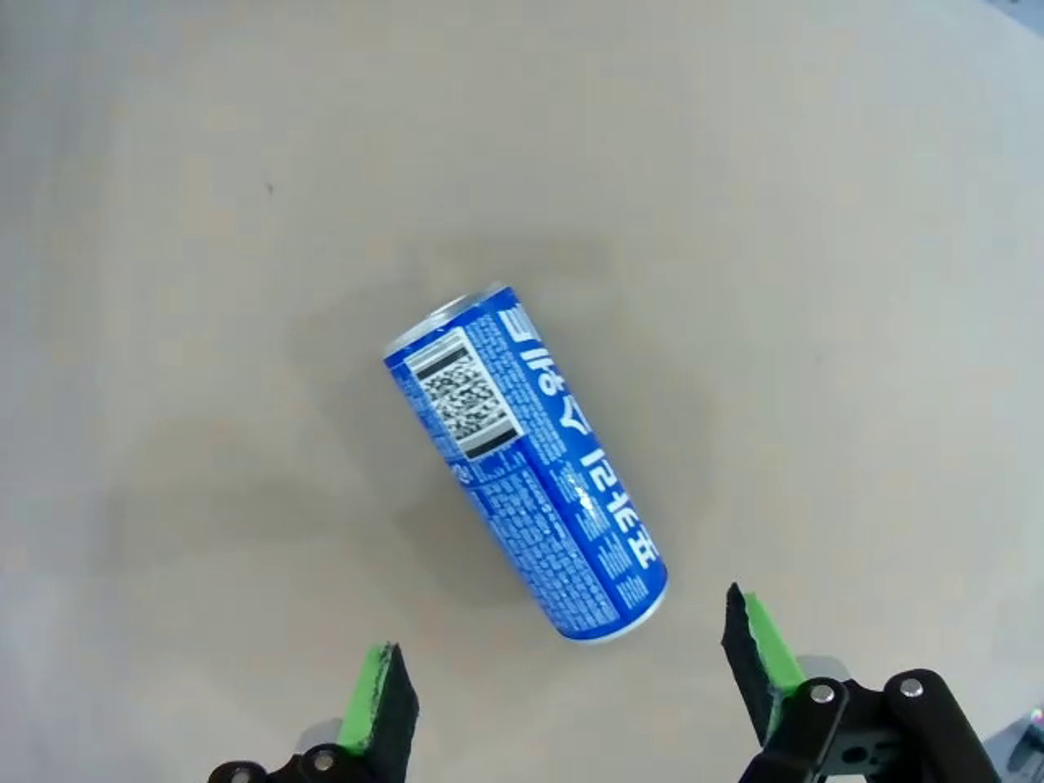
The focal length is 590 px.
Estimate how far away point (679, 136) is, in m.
0.246
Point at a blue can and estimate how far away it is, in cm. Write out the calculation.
Location: (530, 491)
Edge pixels: (475, 504), (594, 433)
Size in pixels = √((594 - 475)² + (504 - 433)²) = 139 px
Physical size ≈ 4.9 cm
Distance = focal length × physical size / size in pixels = 590 × 4.9 / 139 = 20.8 cm
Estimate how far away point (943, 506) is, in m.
0.303
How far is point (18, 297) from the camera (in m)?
0.184
